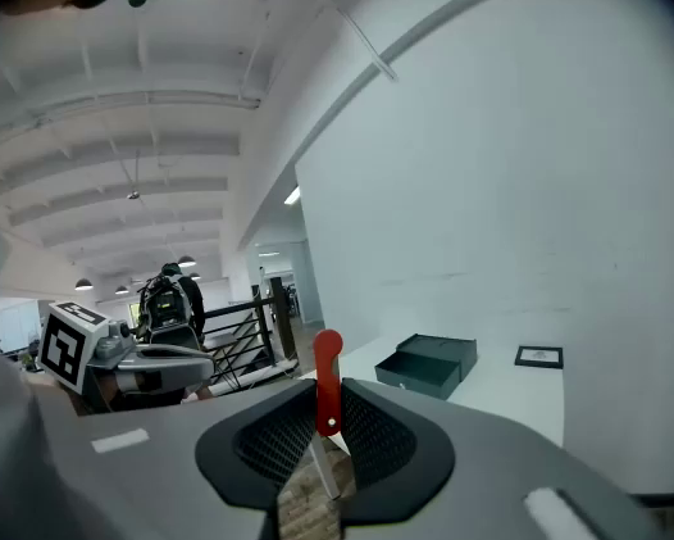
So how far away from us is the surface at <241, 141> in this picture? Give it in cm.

262.5 cm

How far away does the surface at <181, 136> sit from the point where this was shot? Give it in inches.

84.8 in

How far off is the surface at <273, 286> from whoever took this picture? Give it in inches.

93.0 in

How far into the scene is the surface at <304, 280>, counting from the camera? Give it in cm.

457.4 cm

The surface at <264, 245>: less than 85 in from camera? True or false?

false

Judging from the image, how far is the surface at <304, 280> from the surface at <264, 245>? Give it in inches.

49.2 in

